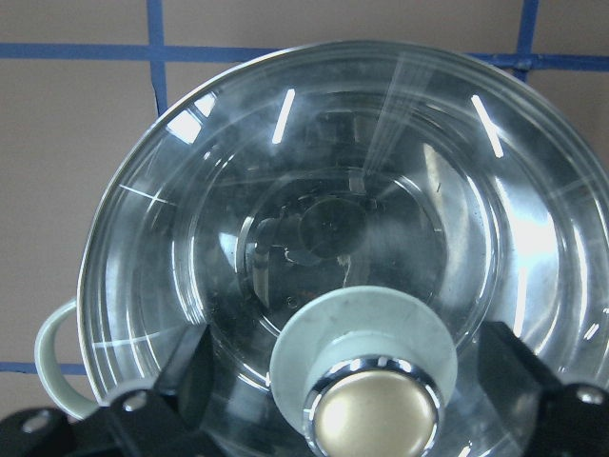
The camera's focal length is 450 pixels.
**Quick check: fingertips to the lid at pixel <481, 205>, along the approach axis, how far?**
10cm

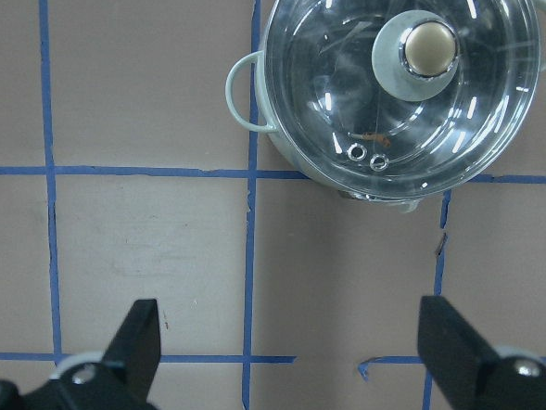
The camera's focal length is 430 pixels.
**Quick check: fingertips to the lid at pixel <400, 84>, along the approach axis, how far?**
20cm

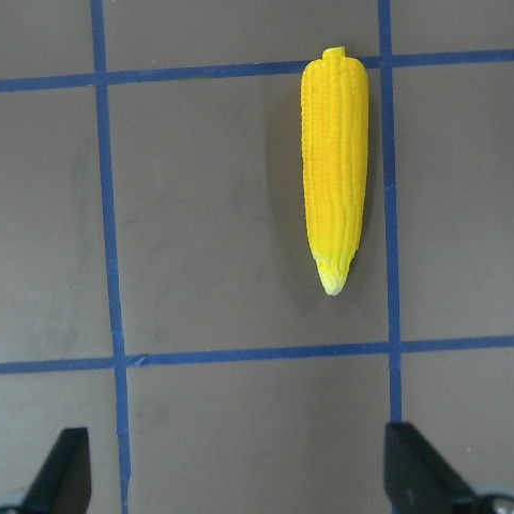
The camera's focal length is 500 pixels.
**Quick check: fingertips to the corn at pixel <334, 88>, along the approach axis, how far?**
23cm

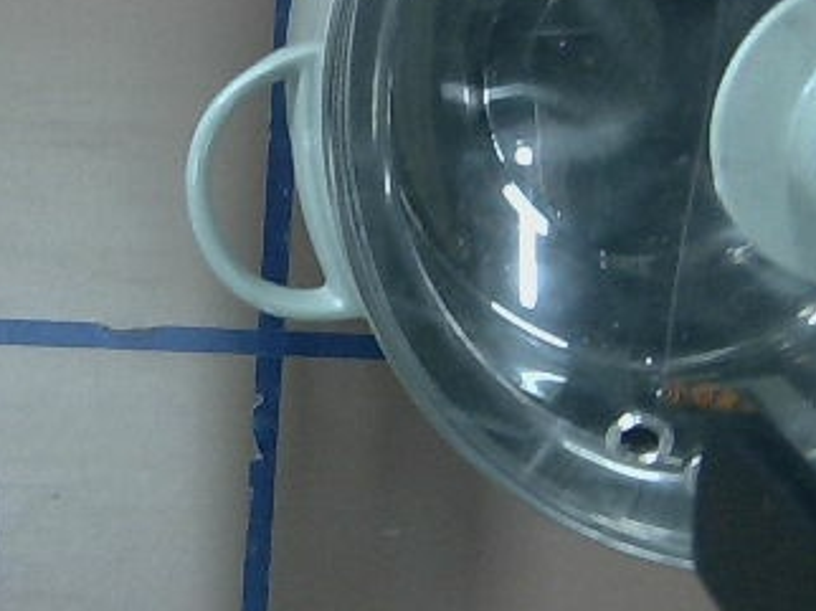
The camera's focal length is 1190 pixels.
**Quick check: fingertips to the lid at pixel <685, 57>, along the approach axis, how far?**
23cm

